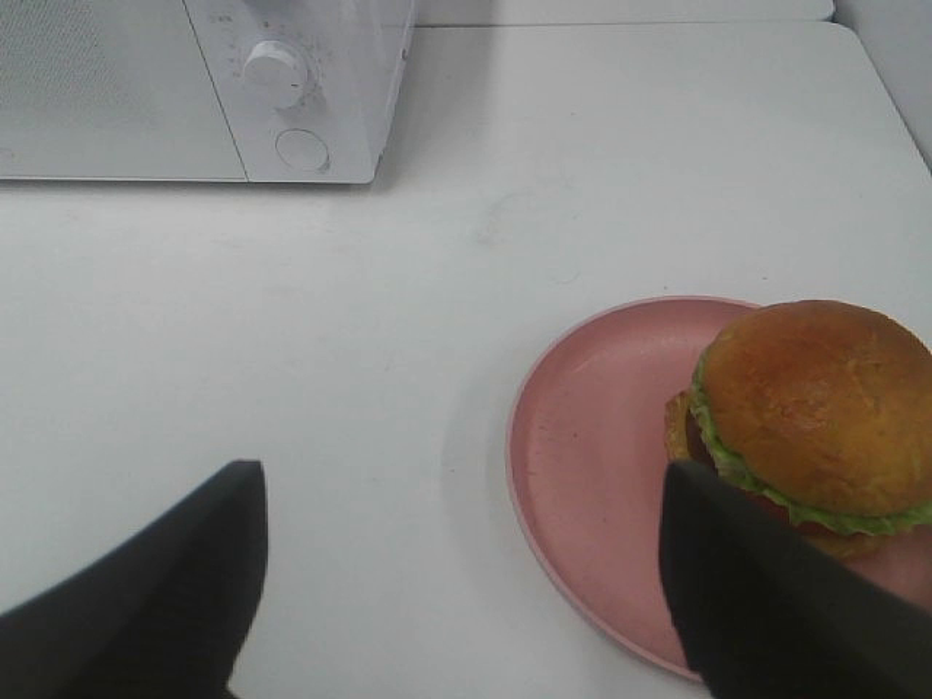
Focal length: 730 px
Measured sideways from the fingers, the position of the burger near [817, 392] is 13.8 cm to the right.
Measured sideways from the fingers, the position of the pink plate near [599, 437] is 7.6 cm to the right.
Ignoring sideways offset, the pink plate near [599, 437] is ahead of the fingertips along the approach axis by 24.2 cm.
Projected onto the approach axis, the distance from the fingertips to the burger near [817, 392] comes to 15.0 cm.
